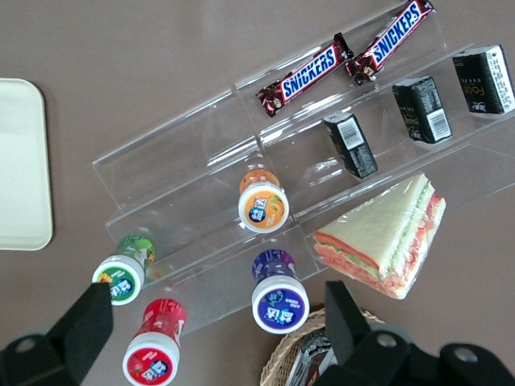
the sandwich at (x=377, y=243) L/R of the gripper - Right.
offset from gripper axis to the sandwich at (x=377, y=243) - 131 mm right, then 46 mm down.
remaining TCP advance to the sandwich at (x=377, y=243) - 174 mm.
